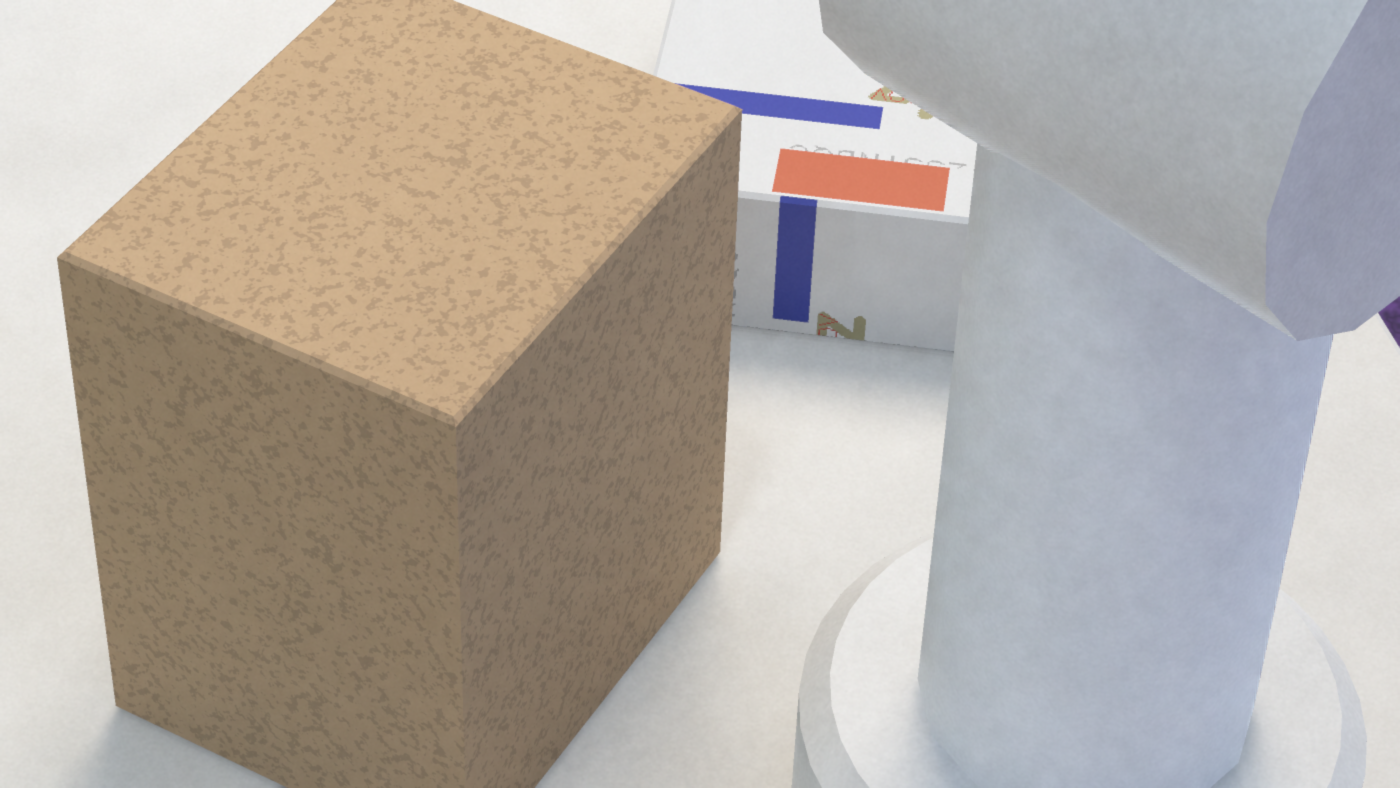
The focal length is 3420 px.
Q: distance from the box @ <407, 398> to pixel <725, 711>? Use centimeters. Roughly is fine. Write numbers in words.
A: ten centimetres
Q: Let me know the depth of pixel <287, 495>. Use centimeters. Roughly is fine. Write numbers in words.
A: forty-five centimetres
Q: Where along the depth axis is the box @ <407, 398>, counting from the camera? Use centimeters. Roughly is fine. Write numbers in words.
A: forty-two centimetres
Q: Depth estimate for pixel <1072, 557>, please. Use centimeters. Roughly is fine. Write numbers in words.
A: forty-one centimetres
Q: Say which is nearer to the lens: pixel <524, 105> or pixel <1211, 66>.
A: pixel <1211, 66>
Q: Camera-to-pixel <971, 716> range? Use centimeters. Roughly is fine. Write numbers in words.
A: forty-four centimetres
